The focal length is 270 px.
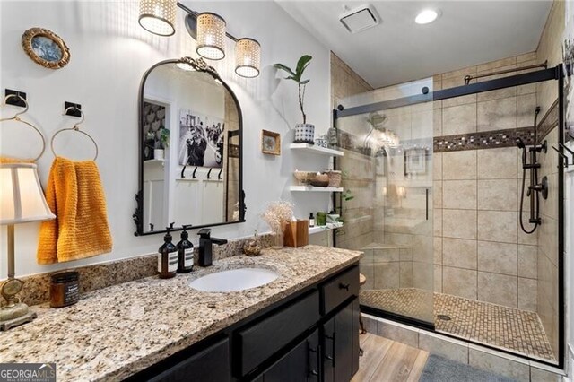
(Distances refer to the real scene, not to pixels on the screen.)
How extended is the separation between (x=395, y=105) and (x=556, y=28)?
46.1 inches

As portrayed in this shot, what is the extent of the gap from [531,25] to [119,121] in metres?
3.23

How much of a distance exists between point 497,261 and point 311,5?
3.08 metres

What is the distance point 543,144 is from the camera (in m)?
2.26

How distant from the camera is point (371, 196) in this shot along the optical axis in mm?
2715

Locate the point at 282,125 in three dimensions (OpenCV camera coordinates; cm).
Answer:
(-4, -51, 209)

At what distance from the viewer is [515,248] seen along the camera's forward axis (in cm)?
276

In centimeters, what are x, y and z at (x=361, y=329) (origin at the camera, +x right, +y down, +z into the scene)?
(66, 122, 238)

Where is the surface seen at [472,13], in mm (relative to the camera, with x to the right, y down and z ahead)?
(1465, -1409, 2137)

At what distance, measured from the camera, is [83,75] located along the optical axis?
42.1 inches

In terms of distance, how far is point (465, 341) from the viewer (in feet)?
6.65

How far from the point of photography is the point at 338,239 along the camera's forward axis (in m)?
2.74

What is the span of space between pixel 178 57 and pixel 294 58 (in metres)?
1.11

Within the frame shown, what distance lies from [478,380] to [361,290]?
105 cm

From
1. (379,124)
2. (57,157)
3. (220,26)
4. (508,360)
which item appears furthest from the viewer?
(379,124)

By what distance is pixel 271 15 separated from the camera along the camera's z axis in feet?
6.59

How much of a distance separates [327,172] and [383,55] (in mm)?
1502

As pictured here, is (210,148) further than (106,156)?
Yes

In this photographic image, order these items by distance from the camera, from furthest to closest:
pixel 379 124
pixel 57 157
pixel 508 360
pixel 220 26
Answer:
1. pixel 379 124
2. pixel 508 360
3. pixel 220 26
4. pixel 57 157

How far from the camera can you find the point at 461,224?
3070 millimetres

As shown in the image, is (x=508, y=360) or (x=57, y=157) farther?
(x=508, y=360)

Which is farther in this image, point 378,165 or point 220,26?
point 378,165

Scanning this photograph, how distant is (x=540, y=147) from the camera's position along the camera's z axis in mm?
2314
